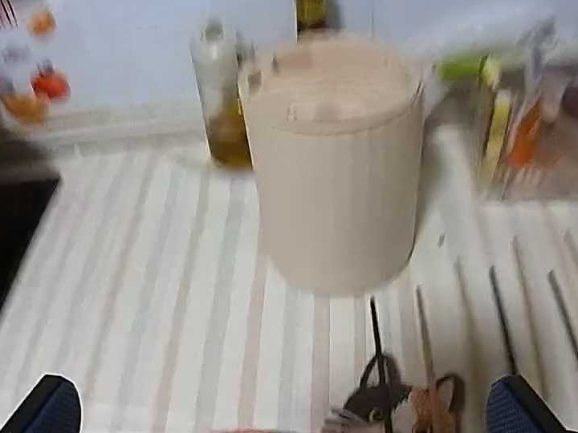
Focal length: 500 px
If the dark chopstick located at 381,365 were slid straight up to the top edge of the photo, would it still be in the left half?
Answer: No.
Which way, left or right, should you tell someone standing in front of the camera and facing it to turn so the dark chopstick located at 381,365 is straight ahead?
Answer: Left.
